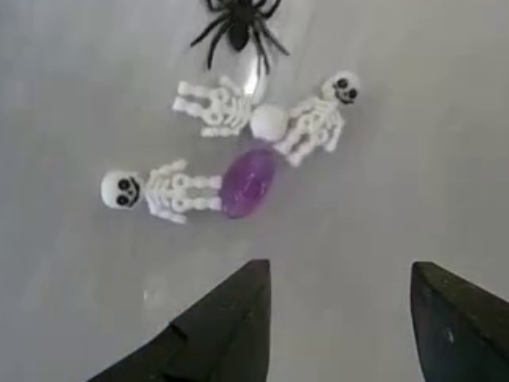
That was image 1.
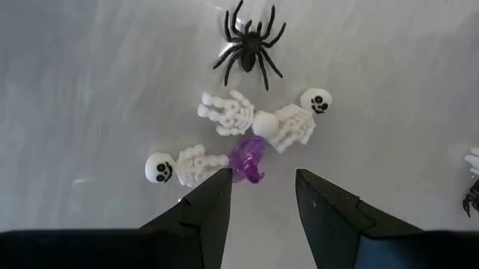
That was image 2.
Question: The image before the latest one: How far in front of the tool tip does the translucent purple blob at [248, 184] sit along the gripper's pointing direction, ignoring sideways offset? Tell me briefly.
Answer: About 6 centimetres, forward only.

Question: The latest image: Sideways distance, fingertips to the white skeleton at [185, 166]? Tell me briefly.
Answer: Maybe 3 centimetres to the left.

